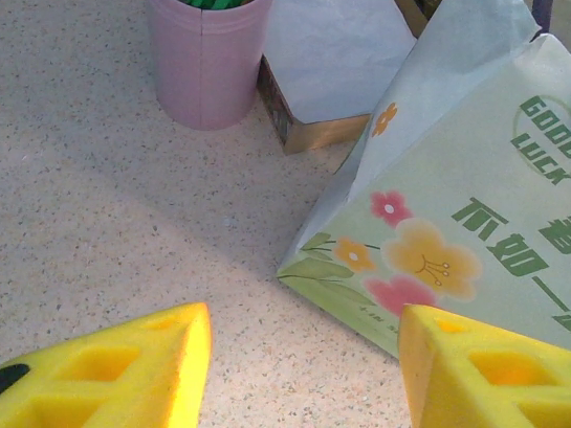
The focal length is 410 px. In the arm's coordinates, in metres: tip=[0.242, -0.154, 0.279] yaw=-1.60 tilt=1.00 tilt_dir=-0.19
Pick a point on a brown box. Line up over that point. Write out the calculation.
Brown box: at (297, 135)
Where the gripper would land: (225, 379)
Error right in the picture ~ 0.046 m
Error up in the picture ~ 0.215 m
Picture right, in the arm's axes = (cos(yaw), sin(yaw)) = (cos(-1.60), sin(-1.60)) = (-0.029, -1.000)
Picture up, in the arm's axes = (-sin(yaw), cos(yaw)) = (1.000, -0.029)
Move = error right * picture right + error up * picture up = 0.046 * (-0.029, -1.000) + 0.215 * (1.000, -0.029) = (0.214, -0.052) m
New position = tip + move = (0.242, -0.154) + (0.214, -0.052) = (0.456, -0.206) m
Length of the move = sqrt(0.214**2 + (-0.052)**2) = 0.220 m
Lined up before moving (within 0.02 m)? 0.220 >= 0.02, so no
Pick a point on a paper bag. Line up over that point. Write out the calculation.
Paper bag: at (477, 203)
Where the gripper would land: (225, 379)
Error right in the picture ~ 0.090 m
Error up in the picture ~ 0.064 m
Picture right, in the arm's axes = (cos(yaw), sin(yaw)) = (cos(-1.60), sin(-1.60)) = (-0.029, -1.000)
Picture up, in the arm's axes = (-sin(yaw), cos(yaw)) = (1.000, -0.029)
Move = error right * picture right + error up * picture up = 0.090 * (-0.029, -1.000) + 0.064 * (1.000, -0.029) = (0.061, -0.092) m
New position = tip + move = (0.242, -0.154) + (0.061, -0.092) = (0.303, -0.246) m
Length of the move = sqrt(0.061**2 + (-0.092)**2) = 0.110 m
Lined up before moving (within 0.02 m)? 0.110 >= 0.02, so no
